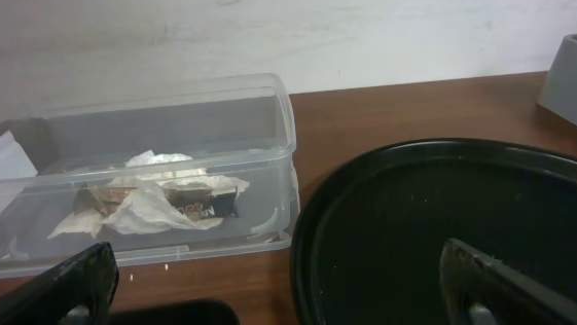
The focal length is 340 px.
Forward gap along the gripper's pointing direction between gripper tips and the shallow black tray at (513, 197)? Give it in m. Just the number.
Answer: 0.214
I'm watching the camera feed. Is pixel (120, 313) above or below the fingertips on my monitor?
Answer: below
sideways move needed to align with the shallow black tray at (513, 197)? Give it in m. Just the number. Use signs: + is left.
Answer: -0.243
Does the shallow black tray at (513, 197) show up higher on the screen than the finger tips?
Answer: yes
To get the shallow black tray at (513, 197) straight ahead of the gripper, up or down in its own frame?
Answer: down
